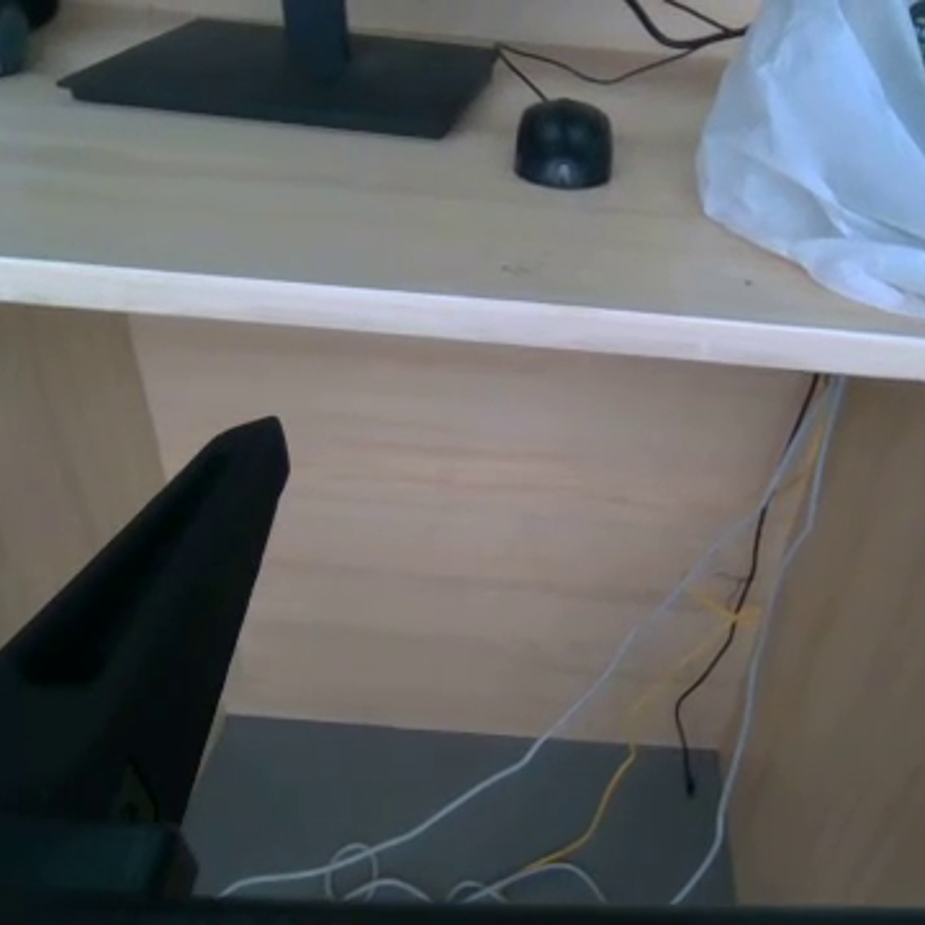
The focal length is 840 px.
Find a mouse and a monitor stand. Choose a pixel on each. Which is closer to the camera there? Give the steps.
Mouse: at (566, 137), depth ~ 40.3 cm
Monitor stand: at (309, 75), depth ~ 49.9 cm
Comparison: 40.3 < 49.9
Closer: mouse
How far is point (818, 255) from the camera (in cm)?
33.0
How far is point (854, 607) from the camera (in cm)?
73.9
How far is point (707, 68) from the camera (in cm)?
62.7
